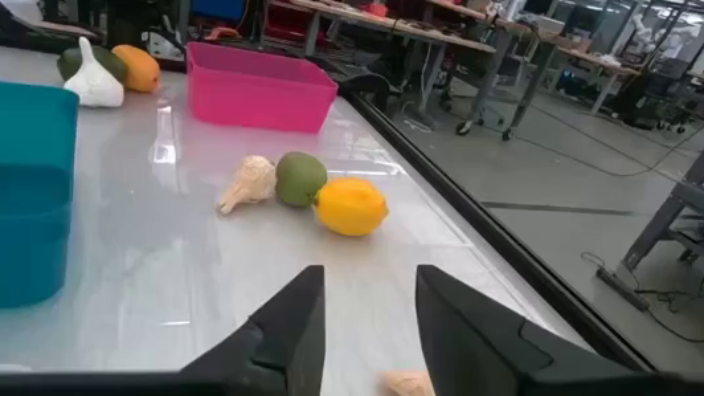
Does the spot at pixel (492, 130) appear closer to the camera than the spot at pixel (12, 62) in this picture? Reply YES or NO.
NO
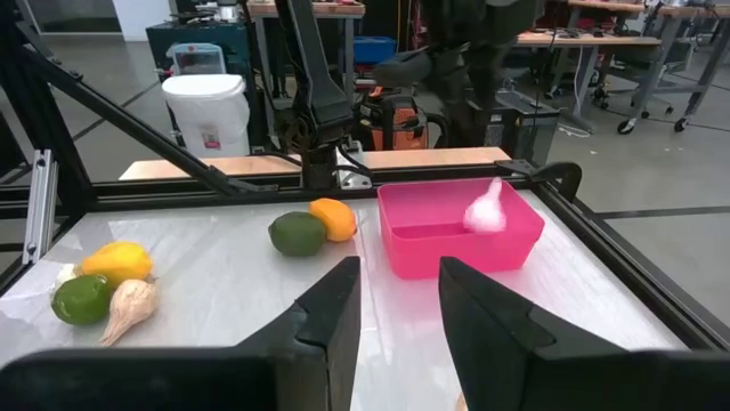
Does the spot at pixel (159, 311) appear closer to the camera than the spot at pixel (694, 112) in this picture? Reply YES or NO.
YES
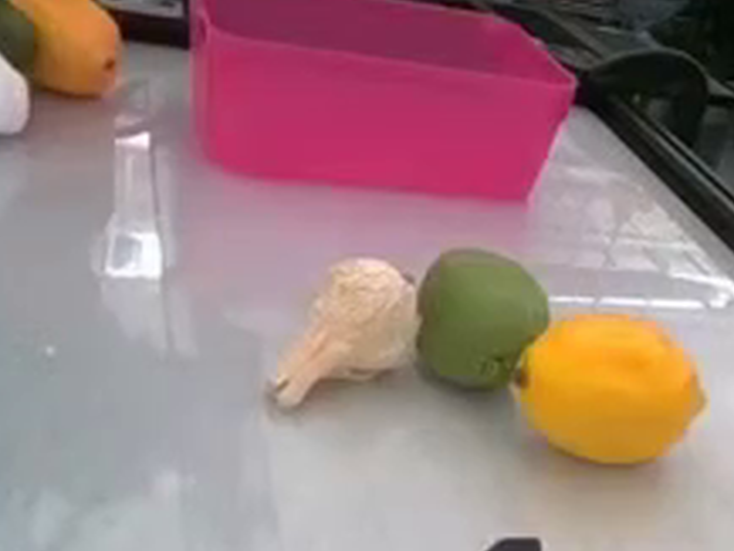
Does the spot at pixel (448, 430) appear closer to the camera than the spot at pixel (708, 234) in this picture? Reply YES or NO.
YES
